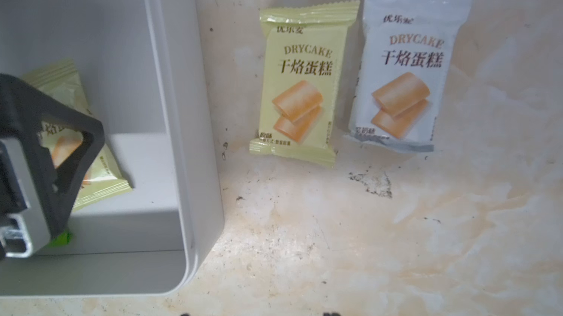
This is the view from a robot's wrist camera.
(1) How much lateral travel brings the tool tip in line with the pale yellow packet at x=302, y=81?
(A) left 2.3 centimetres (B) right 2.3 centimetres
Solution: B
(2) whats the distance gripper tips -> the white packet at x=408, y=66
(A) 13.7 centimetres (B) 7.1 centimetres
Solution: A
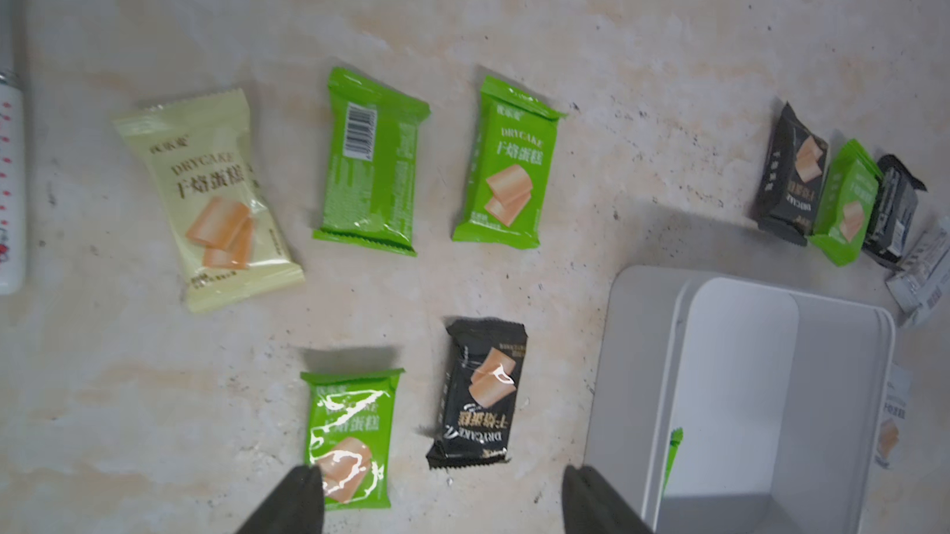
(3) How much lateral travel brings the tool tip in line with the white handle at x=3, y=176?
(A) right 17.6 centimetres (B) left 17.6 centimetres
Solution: B
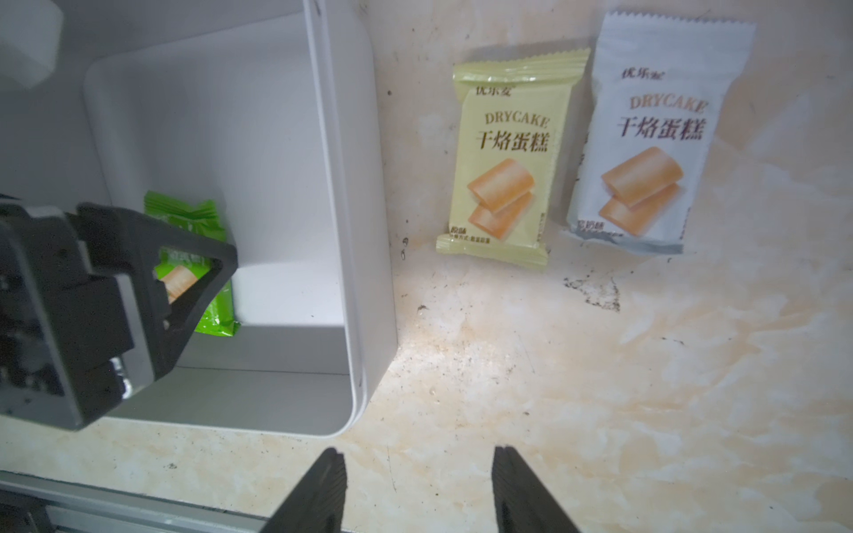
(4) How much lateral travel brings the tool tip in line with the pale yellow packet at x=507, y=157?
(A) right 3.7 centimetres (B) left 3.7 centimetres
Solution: A
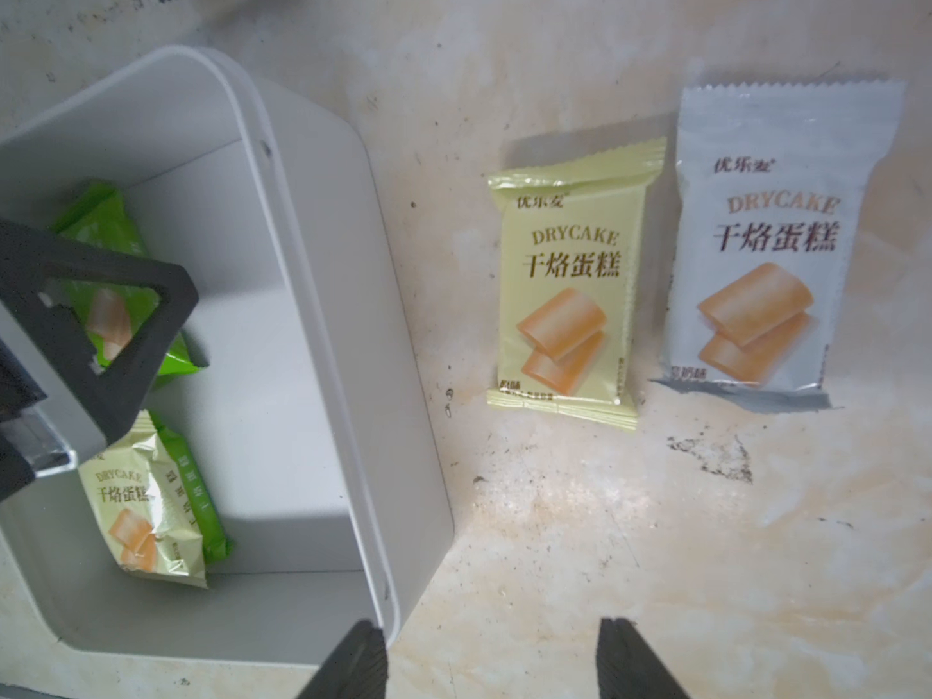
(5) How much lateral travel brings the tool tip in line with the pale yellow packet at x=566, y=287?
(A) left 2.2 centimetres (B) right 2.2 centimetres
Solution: B
